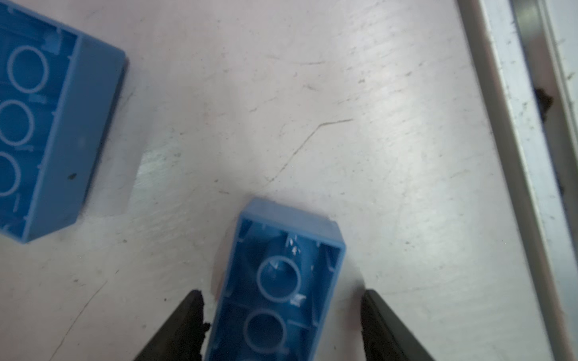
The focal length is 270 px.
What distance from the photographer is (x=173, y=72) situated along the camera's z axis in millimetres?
95

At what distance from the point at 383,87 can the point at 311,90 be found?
0.081ft

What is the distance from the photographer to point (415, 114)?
0.092 meters

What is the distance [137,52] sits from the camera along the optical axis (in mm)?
94

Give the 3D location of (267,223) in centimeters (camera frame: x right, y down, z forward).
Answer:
(-0.6, 1.1, 7.8)

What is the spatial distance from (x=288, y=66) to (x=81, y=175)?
8.3 cm

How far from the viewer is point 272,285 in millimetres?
84

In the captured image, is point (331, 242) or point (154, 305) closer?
point (331, 242)

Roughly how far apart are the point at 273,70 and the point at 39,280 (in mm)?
124

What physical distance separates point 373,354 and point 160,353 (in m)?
0.062

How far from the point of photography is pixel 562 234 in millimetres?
95

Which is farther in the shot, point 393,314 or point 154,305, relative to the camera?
point 154,305

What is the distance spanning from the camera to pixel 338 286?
10.3 cm

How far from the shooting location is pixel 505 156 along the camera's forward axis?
3.63 inches

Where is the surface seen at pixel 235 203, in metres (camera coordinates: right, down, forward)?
(-0.020, 0.007, 0.101)

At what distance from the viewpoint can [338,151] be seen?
0.095 m
